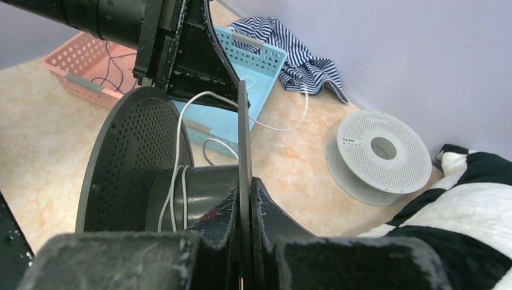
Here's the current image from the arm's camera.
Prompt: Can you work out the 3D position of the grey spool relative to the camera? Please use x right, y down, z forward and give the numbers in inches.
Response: 9.4, 0.8, 20.2

